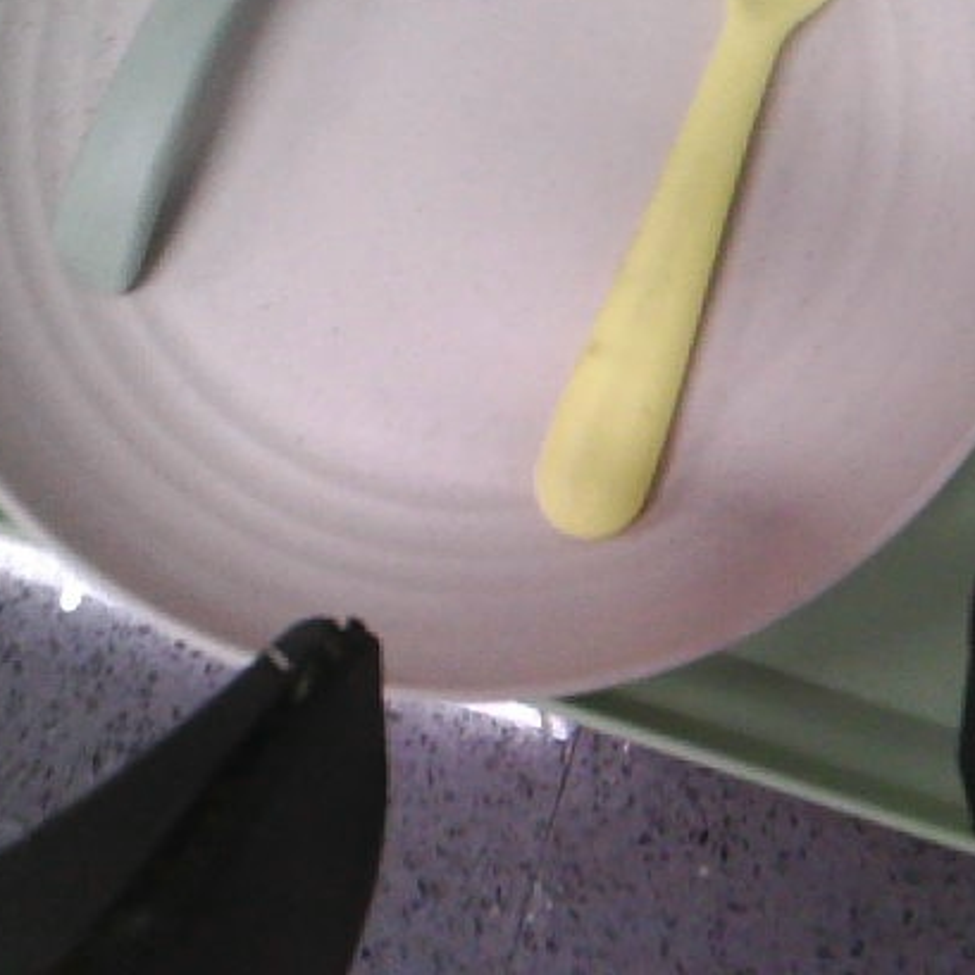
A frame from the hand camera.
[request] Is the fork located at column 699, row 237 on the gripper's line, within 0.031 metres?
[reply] yes
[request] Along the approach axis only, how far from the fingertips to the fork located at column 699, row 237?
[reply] 13 centimetres
